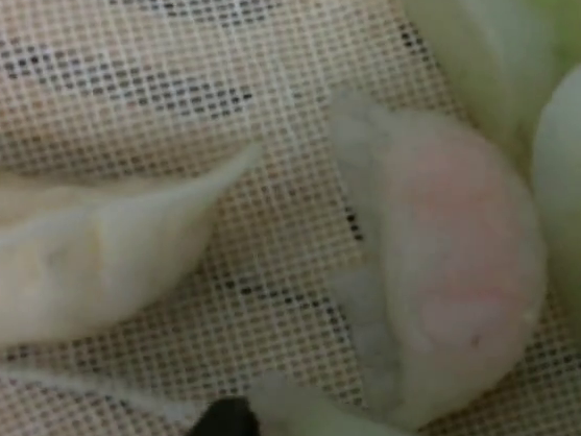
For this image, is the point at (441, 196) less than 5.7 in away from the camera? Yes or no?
Yes
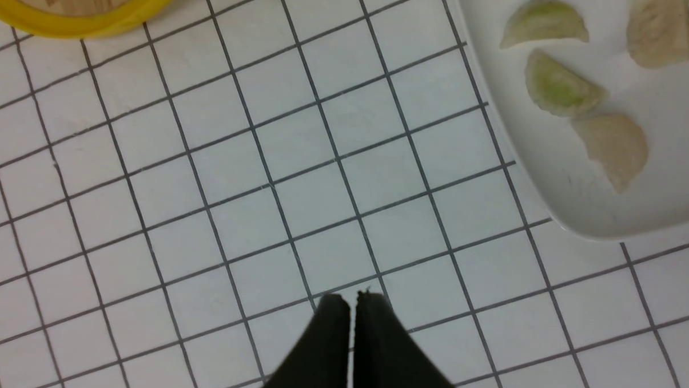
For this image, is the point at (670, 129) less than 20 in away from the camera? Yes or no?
Yes
